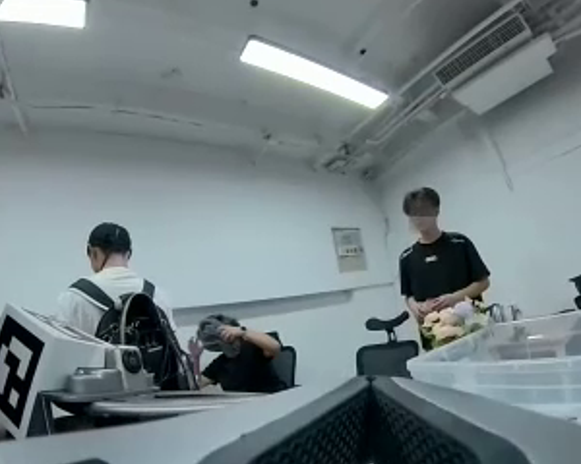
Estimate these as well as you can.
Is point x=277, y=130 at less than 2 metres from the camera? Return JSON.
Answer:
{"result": false}
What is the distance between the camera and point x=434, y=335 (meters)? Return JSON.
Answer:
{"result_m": 0.89}
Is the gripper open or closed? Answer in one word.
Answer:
Unclear
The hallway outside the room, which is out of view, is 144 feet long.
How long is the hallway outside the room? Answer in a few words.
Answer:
144 feet
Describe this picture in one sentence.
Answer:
Three people are in a white-walled room with ceiling lights, two of them standing and one seated, with a clear plastic bin, some flowers and a dark object in the foreground.
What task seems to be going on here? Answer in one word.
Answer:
Unclear
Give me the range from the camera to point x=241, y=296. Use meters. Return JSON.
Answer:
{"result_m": 2.74}
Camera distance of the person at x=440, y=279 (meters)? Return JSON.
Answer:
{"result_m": 1.47}
